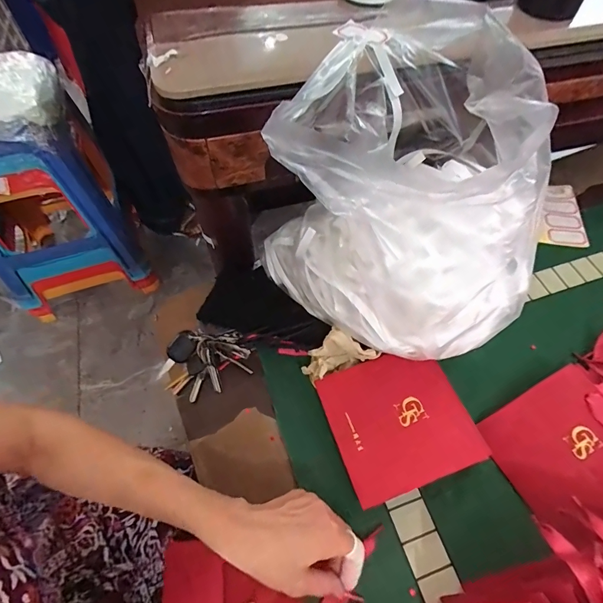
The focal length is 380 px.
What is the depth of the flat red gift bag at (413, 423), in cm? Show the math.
Opposite edges: (337, 448), (458, 397)
Physical size ~ 14.6 cm
Size in pixels = sqrt((458 - 337)**2 + (448 - 397)**2) = 131 px
Distance = focal length * physical size / size in pixels = 380 * 14.6 / 131 = 42.4 cm
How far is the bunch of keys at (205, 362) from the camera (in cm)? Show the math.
Opposite edges: (158, 373), (253, 373)
Physical size ~ 12.2 cm
Size in pixels = 253 - 158 = 95 px
Distance = focal length * physical size / size in pixels = 380 * 12.2 / 95 = 48.8 cm
